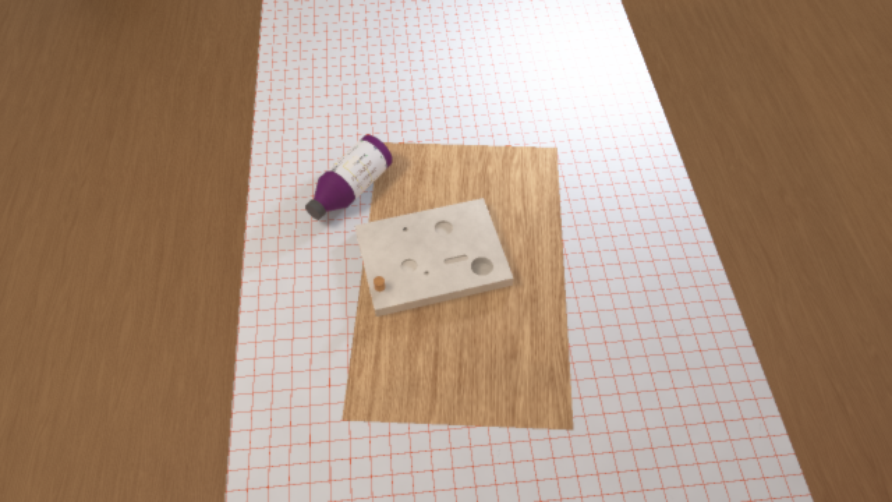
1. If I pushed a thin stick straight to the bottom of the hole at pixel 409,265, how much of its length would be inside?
About 0.4 cm
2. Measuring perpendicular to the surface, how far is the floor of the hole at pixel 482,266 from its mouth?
About 1.5 cm
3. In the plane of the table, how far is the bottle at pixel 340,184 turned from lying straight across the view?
About 54°
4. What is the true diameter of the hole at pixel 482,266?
About 3.2 cm
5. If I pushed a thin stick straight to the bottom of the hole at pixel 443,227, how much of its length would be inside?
About 0.6 cm
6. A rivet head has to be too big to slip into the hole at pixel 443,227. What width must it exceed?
About 2.7 cm
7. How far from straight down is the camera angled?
About 35°
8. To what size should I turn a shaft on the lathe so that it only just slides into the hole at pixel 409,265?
About 2.4 cm
